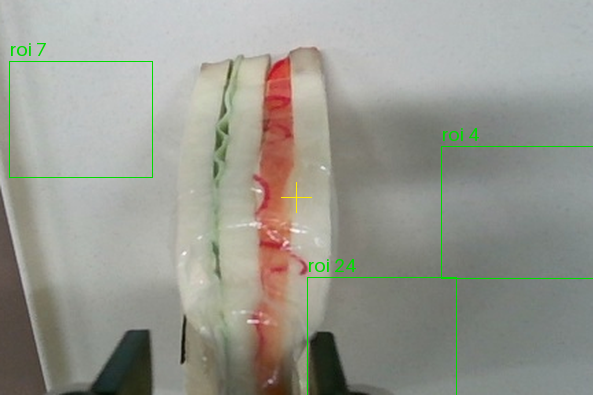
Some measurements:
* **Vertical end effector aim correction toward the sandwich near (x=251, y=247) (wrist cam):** Up.
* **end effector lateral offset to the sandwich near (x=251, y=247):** Right: 7 mm.
